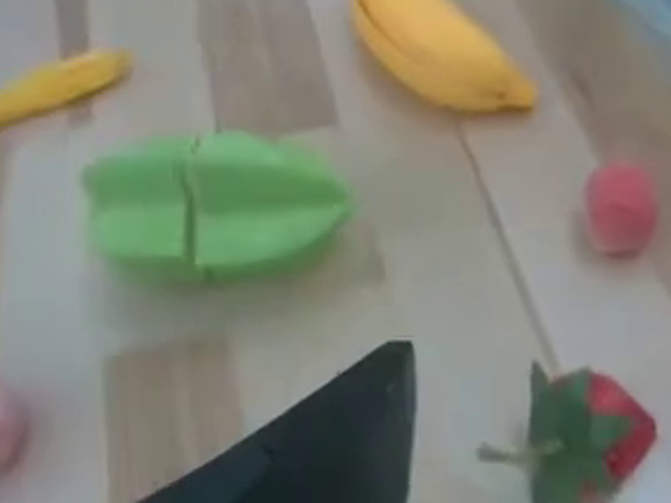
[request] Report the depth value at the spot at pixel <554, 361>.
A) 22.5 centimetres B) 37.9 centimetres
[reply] A) 22.5 centimetres
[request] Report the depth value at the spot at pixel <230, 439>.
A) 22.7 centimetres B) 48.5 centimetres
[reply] A) 22.7 centimetres
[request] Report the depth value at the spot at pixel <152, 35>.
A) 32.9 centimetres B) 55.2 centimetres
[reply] A) 32.9 centimetres
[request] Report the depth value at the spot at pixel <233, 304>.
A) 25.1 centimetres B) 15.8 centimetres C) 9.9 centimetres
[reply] A) 25.1 centimetres
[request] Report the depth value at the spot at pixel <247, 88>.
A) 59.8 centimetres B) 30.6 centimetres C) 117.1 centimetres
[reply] B) 30.6 centimetres
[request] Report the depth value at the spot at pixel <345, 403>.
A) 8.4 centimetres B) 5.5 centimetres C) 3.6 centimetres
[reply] A) 8.4 centimetres
